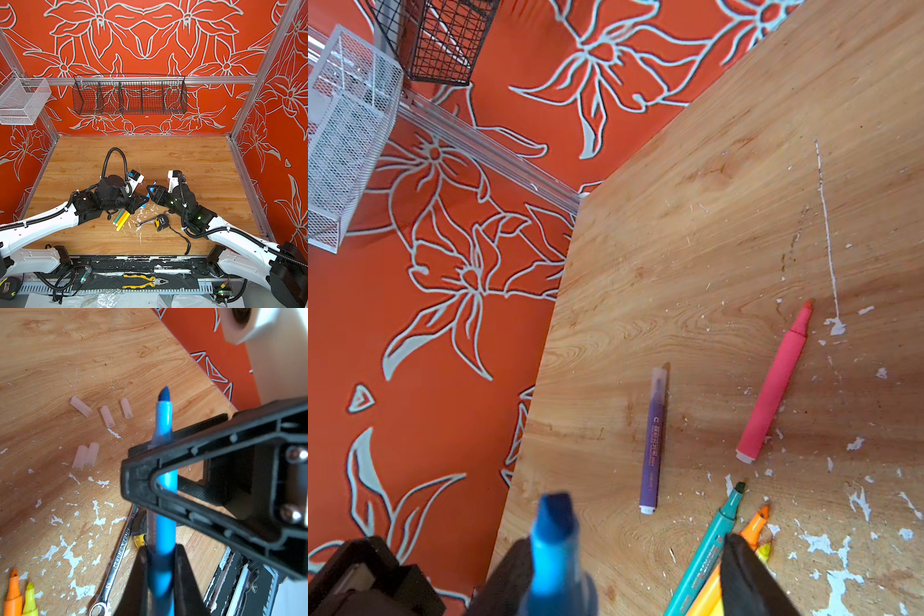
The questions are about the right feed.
(1) wrist view, how much up or down to line the jaws with the green pen seen at <706, 563>?
Solution: 18.6 centimetres down
(2) Which way must you shift to be aligned with the green pen seen at <706, 563>: left or right?
Solution: right
(3) State the distance between the gripper fingertips and the purple pen seen at <654, 438>.
Solution: 29.5 centimetres
(4) You're trying to reach the orange pen seen at <753, 525>. Move left or right?
Solution: right
(5) At what distance from the camera does the pink pen seen at <775, 389> appear?
Solution: 28.8 centimetres
(6) The pink pen seen at <775, 389> sideways from the fingers: how far?
Solution: 11.2 centimetres right
(7) Along the gripper's pointing direction, would the orange pen seen at <753, 525> lie beyond a 20 centimetres advance? True or false?
Solution: false
(8) Depth estimate for the green pen seen at <706, 563>, please.
Solution: 29.0 centimetres
